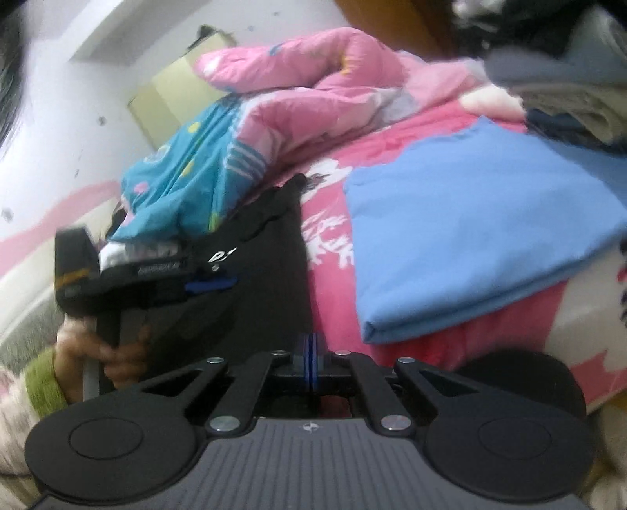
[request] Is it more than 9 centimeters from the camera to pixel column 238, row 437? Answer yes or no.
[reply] no
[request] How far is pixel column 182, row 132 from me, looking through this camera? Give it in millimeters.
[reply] 917 millimeters
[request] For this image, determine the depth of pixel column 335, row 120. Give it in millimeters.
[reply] 656 millimeters
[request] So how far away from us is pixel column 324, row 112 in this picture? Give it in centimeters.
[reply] 64.1 centimeters
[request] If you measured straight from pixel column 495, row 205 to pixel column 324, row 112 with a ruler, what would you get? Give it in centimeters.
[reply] 59.7 centimeters
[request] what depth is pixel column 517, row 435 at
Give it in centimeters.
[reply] 4.4 centimeters
